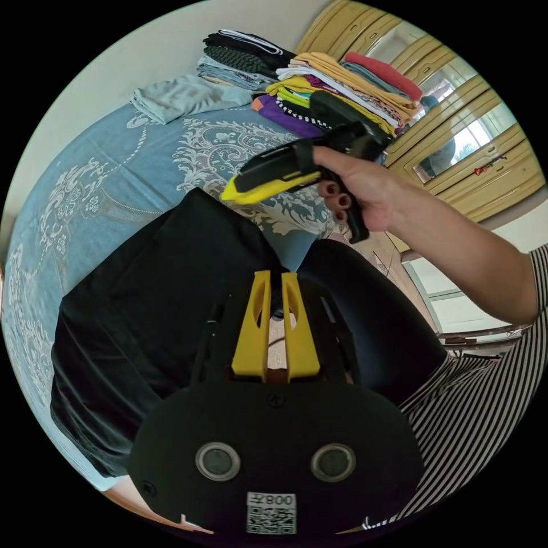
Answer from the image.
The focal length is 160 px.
> Find the distance between the surface at (149,294) and the camera.
Somewhere near 21.3 centimetres.
> Find the distance between the surface at (169,259) and the camera.
Somewhere near 23.4 centimetres.
> Find the distance between the surface at (144,249) and the camera.
Somewhere near 22.2 centimetres.
> Find the distance between the surface at (170,294) and the camera.
Somewhere near 22.7 centimetres.
> Find the distance between the surface at (215,234) and the camera.
Somewhere near 26.4 centimetres.
> Find the distance between the surface at (391,242) and the camera.
Somewhere near 155.3 centimetres.
> Estimate the distance between the camera and the surface at (224,144).
33.3 centimetres.
